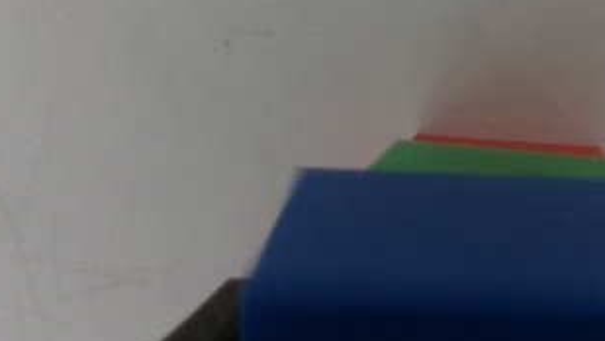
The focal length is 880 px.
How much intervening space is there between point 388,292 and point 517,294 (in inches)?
0.61

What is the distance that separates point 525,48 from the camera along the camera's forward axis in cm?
23.2

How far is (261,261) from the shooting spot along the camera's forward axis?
115mm

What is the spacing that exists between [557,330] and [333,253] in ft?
0.101

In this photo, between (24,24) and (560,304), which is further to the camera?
(24,24)

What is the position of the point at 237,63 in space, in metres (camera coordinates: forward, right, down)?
(0.250, -0.018, -0.030)

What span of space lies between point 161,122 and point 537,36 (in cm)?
10.8

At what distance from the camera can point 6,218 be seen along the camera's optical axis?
273 millimetres

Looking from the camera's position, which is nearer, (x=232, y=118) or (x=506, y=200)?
(x=506, y=200)

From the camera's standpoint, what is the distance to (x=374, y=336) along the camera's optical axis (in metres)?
0.104

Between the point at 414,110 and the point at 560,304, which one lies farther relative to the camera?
the point at 414,110

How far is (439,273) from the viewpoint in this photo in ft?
0.362

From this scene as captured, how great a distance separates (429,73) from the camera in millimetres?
239

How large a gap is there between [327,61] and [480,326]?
0.493 feet

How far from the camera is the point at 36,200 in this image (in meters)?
0.271

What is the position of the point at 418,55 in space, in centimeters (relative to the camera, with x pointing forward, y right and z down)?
(23.8, 3.1, -3.1)

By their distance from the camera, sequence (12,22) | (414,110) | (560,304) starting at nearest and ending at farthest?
(560,304) < (414,110) < (12,22)

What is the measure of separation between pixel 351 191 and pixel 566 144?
107 millimetres

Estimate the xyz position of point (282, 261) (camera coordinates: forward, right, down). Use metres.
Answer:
(0.115, -0.002, 0.012)

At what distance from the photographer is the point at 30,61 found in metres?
0.263

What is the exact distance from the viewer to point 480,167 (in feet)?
0.709

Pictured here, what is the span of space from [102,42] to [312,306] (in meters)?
0.171

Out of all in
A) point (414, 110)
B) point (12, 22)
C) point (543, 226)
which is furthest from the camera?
point (12, 22)
